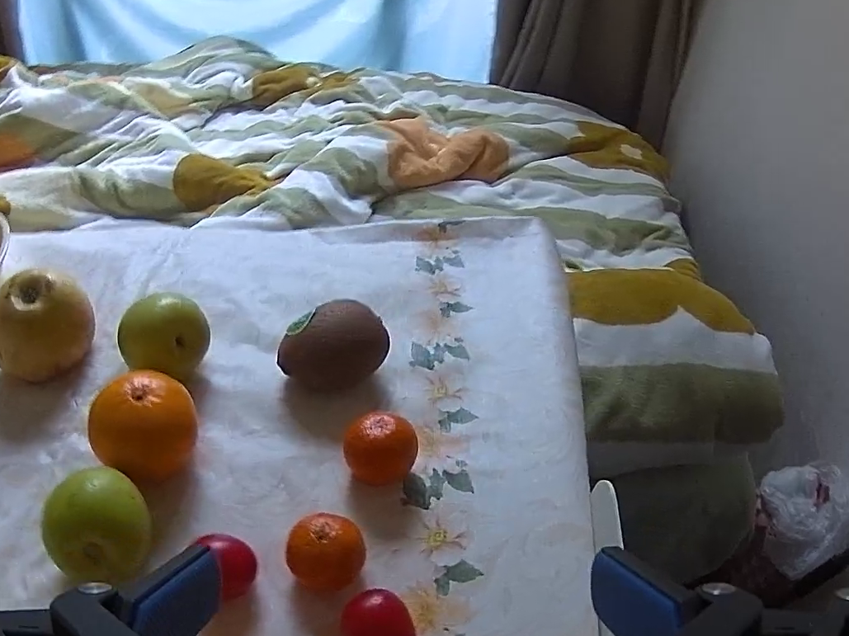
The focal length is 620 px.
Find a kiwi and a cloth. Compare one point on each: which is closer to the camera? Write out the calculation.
Kiwi: pixel (337, 345), depth ≈ 32.6 cm
Cloth: pixel (484, 546), depth ≈ 28.2 cm
Comparison: 28.2 < 32.6
Answer: cloth
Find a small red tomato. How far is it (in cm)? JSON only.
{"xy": [379, 631], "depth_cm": 23.6}
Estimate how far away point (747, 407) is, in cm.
52.3
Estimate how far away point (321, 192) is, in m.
0.740
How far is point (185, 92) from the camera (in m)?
1.010
